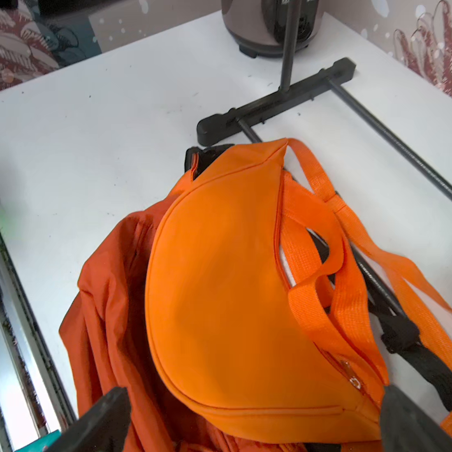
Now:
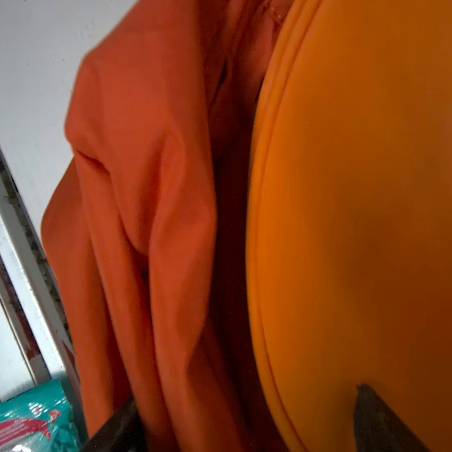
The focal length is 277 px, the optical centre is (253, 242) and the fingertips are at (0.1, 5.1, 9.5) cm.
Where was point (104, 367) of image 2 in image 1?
[91, 380]
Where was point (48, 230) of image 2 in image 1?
[65, 332]
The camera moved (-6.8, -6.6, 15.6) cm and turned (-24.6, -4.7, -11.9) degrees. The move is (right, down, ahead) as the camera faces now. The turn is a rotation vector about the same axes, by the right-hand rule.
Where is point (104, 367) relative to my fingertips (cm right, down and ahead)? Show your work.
In image 1: (91, 380)
Lens distortion: small
Corrected for the turn = (91, 380) rotated by (24.6, 4.7, 11.9) degrees = (122, 220)
Disparity in y = 220 - 367 = -147 px
Pixels from centre = 220 - 242 = -22 px
Depth = (focal length * move down - pixels from centre * move ahead) / disparity = (277 * (-6.6) - (-22) * 15.6) / (-147) = (-1828.2 - (-343.2)) / (-147) = -1485 / (-147) = 10.1 cm
Right of the camera ≈ -5.4 cm
Down from the camera ≈ 4.3 cm
Offset = (right, down, depth) - fingertips = (-5.4, 4.3, 10.1) - (0.1, 5.1, 9.5) = (-5.5, -0.8, 0.6) cm
Between the fingers? no
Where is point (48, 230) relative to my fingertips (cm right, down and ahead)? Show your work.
In image 1: (65, 332)
Lens distortion: small, but non-square pixels can throw off triangulation
Estimated depth ≈ 10.7 cm
Right of the camera = (x - centre x) * depth / focal length = (48 - 253) * 10.7 / 277 = -7.9 cm
Down from the camera = (y - centre y) * depth / focal length = (230 - 242) * 10.7 / 277 = -0.5 cm
Offset = (right, down, depth) - fingertips = (-7.9, -0.5, 10.7) - (0.1, 5.1, 9.5) = (-8.0, -5.6, 1.2) cm
Between the fingers? no
